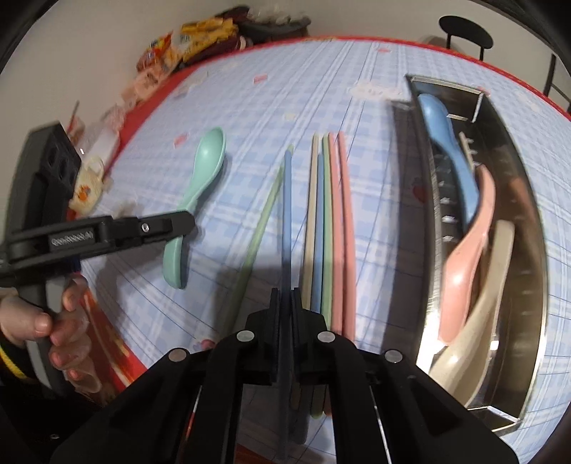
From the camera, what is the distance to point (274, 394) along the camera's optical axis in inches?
4.74

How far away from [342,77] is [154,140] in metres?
0.33

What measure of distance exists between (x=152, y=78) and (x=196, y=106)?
0.48m

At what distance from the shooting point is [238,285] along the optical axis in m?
0.16

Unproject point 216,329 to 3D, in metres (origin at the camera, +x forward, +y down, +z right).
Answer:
(0.152, 0.071, -0.052)

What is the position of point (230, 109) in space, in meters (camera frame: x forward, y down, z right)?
(0.275, -0.187, -0.079)

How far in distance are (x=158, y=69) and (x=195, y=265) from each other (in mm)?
797

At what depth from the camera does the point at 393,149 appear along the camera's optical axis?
167 mm

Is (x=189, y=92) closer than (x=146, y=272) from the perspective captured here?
No

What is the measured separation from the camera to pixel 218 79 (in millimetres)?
355

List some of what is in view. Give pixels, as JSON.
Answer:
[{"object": "steel tray", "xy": [528, 250]}]

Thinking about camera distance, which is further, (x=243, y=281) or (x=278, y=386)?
(x=243, y=281)

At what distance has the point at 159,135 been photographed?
325mm

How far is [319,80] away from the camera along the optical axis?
0.799ft

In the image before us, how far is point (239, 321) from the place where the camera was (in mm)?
150

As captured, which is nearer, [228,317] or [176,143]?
[228,317]

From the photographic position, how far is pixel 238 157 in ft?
0.72
